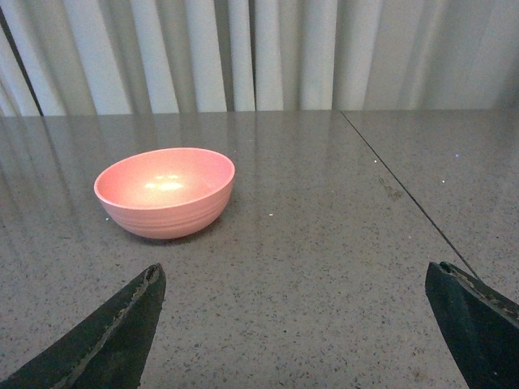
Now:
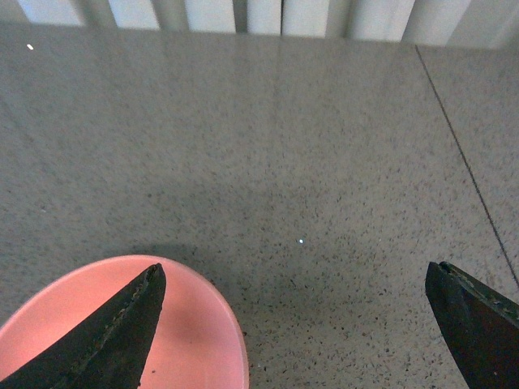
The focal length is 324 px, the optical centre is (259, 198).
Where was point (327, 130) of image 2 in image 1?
[285, 142]
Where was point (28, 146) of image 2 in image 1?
[100, 158]
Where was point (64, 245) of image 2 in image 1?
hidden
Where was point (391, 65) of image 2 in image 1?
[325, 118]
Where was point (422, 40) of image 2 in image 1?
[345, 108]
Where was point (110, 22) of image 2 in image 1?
[148, 112]
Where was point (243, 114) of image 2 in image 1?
[233, 140]
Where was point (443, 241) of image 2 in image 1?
[355, 172]
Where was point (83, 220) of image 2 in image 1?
hidden
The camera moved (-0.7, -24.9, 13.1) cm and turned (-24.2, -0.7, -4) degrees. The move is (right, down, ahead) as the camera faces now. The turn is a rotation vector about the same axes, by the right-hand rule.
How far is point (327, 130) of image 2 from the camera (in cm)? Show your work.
In image 1: (285, 142)
Lens distortion: small
Without the rotation = (285, 142) rotated by (24.2, 0.7, 4) degrees = (304, -18)
Disparity in y = -18 - 130 = -148 px
Pixels from centre = -18 - 198 = -216 px
Depth = (focal length * move down - pixels from centre * move ahead) / disparity = (324 * (-24.9) - (-216) * 13.1) / (-148) = (-8067.6 - (-2829.6)) / (-148) = -5238 / (-148) = 35.4 cm
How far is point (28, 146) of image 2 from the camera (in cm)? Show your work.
In image 1: (100, 158)
Lens distortion: small
Without the rotation = (100, 158) rotated by (24.2, 0.7, 4) degrees = (88, -11)
Disparity in y = -11 - 146 = -157 px
Pixels from centre = -11 - 198 = -209 px
Depth = (focal length * move down - pixels from centre * move ahead) / disparity = (324 * (-24.9) - (-209) * 13.1) / (-157) = (-8067.6 - (-2737.9)) / (-157) = -5329.7 / (-157) = 33.9 cm
